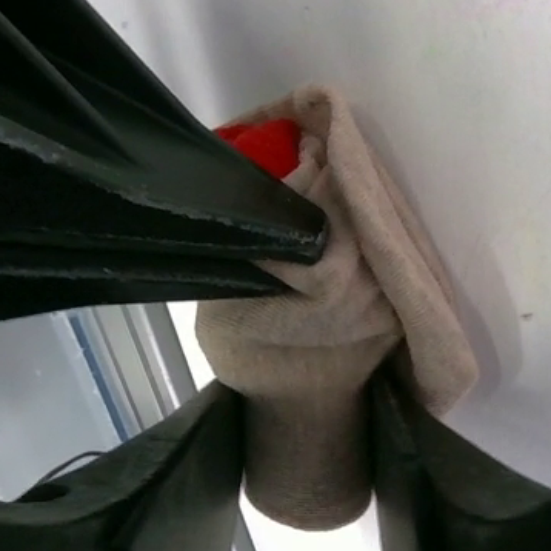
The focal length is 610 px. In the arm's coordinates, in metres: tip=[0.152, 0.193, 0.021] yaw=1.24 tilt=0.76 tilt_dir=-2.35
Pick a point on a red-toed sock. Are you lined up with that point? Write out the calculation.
Red-toed sock: pixel (271, 143)
Where the gripper would land if it went straight down: (346, 348)
Gap right in the picture ≈ -0.007 m
Gap up in the picture ≈ 0.058 m
Picture right, in the arm's axes = (cos(yaw), sin(yaw)) = (cos(1.24), sin(1.24)) = (0.325, 0.946)
Picture up, in the arm's axes = (-sin(yaw), cos(yaw)) = (-0.946, 0.325)
Move = gap right * picture right + gap up * picture up = -0.007 * (0.325, 0.946) + 0.058 * (-0.946, 0.325) = (-0.057, 0.012) m
Goal = tip + move = (0.152, 0.193) + (-0.057, 0.012) = (0.095, 0.205) m
Distance to move = sqrt((-0.057)^2 + 0.012^2) = 0.058 m
Lined up (within 0.02 m)? 0.058 >= 0.02, so no
